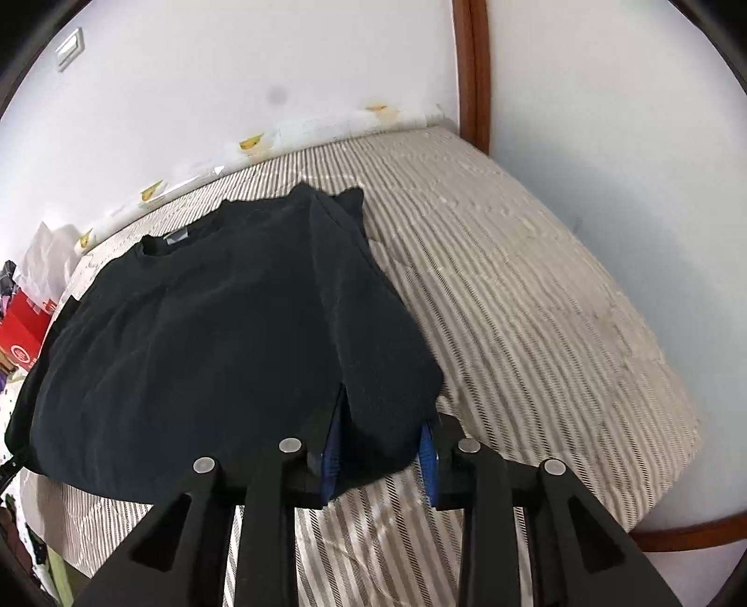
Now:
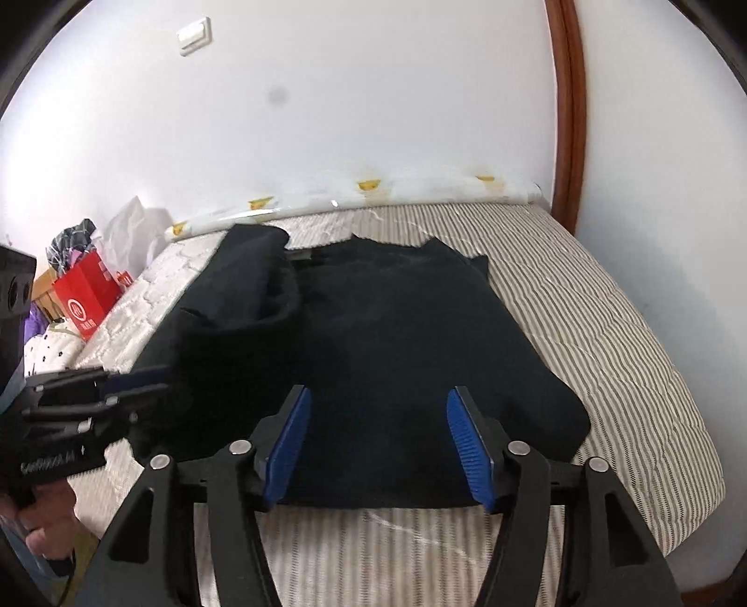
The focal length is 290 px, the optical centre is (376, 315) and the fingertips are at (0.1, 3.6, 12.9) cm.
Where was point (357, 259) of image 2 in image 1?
[221, 227]
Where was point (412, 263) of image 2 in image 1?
[273, 217]
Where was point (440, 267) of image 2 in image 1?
[300, 214]
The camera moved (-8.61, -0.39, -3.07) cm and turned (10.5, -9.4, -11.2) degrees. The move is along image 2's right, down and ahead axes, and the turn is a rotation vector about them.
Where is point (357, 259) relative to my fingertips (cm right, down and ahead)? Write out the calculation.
In image 1: (221, 227)
Lens distortion: too large to triangulate
Depth ≈ 36.6 cm
Right of the camera = (x - centre x) · depth / focal length = (357 - 376) · 36.6 / 290 = -2.4 cm
Down from the camera = (y - centre y) · depth / focal length = (259 - 315) · 36.6 / 290 = -7.1 cm
From the fingertips = (right, down, depth) - fingertips = (-2.4, -7.1, 36.6) - (0.1, 3.6, 12.9) = (-2.5, -10.7, 23.7) cm
Between the fingers? no
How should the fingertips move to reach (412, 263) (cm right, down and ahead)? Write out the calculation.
In image 1: (273, 217)
Lens distortion: too large to triangulate
Depth ≈ 33.4 cm
Right of the camera = (x - centre x) · depth / focal length = (412 - 376) · 33.4 / 290 = 4.1 cm
Down from the camera = (y - centre y) · depth / focal length = (263 - 315) · 33.4 / 290 = -6.0 cm
From the fingertips = (right, down, depth) - fingertips = (4.1, -6.0, 33.4) - (0.1, 3.6, 12.9) = (4.0, -9.6, 20.5) cm
Between the fingers? no
